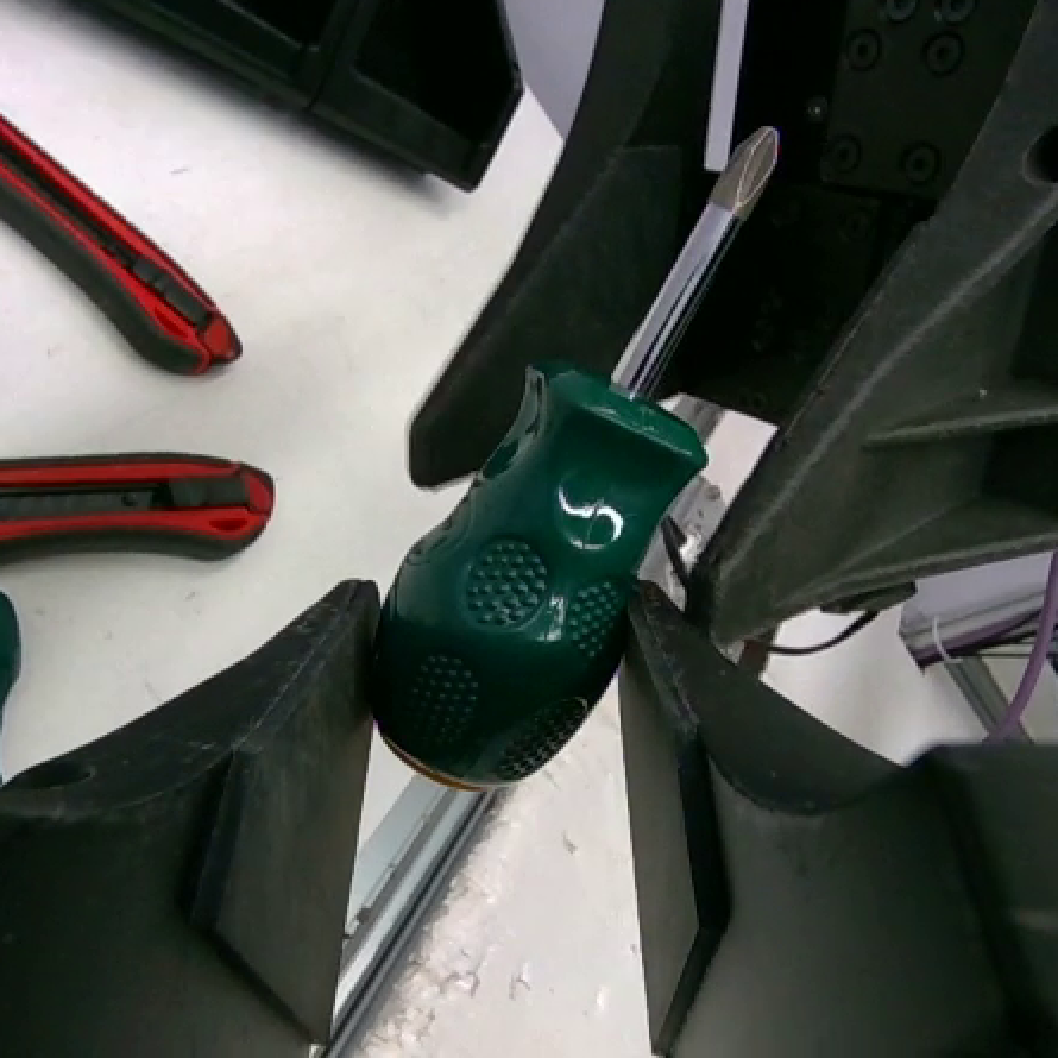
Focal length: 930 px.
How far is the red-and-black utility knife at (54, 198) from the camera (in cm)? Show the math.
Real span: about 2.9 cm
Opposite edges: (22, 235), (73, 178)
Span in pixels = sqrt((73 - 22)^2 + (235 - 178)^2) = 76 px
Distance from the camera = focal length * real span / span in pixels = 930 * 2.9 / 76 = 35.5 cm
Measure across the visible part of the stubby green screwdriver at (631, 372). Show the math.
Real span: about 11.2 cm
Opposite edges: (429, 777), (748, 139)
Span in pixels = sqrt((748 - 429)^2 + (777 - 139)^2) = 713 px
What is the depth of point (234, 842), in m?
0.058
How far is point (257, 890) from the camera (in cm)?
6.3
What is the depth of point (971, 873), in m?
0.032
